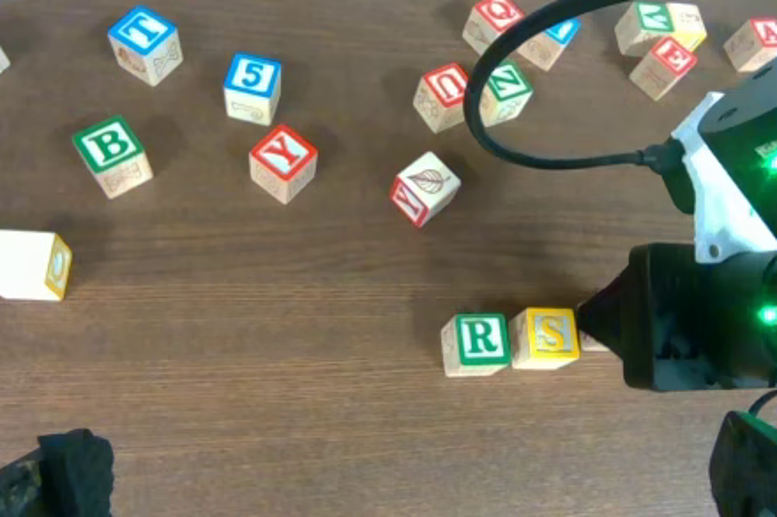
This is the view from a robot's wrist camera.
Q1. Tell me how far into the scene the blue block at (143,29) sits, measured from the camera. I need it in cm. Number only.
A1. 36.1

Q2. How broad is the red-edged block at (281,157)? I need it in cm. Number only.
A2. 3.7

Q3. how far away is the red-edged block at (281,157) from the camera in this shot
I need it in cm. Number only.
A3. 34.5

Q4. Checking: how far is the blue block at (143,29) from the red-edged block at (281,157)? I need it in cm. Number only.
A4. 12.5

